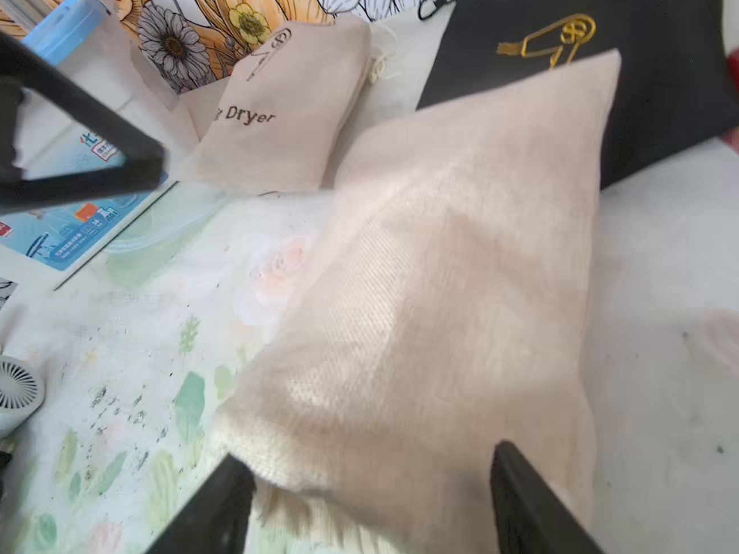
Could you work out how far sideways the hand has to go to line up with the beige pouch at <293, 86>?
left: 7.1 centimetres
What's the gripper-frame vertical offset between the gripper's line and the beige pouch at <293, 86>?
up: 5.4 centimetres
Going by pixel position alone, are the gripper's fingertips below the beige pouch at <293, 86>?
yes
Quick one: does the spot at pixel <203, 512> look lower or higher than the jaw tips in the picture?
lower
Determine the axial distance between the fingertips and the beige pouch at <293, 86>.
approx. 30.6 centimetres
